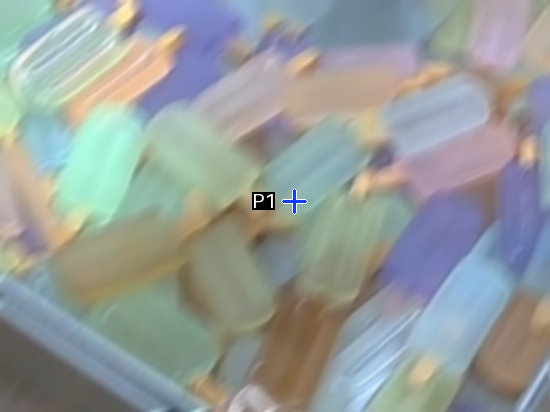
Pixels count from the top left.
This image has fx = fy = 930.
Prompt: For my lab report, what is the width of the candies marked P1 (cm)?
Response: Approx. 1.6 cm

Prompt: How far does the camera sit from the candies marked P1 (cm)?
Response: Approx. 21.6 cm

